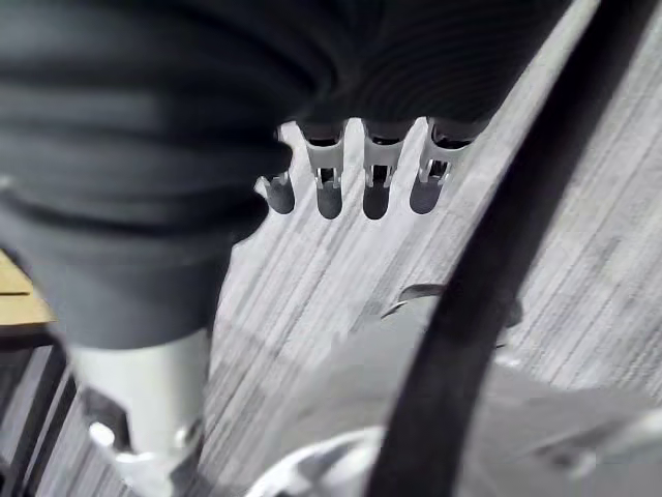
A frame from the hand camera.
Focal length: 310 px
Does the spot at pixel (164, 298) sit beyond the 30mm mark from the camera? yep
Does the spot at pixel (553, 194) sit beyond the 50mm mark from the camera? yep
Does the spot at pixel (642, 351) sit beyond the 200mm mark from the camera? yep
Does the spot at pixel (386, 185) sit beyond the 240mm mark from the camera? nope
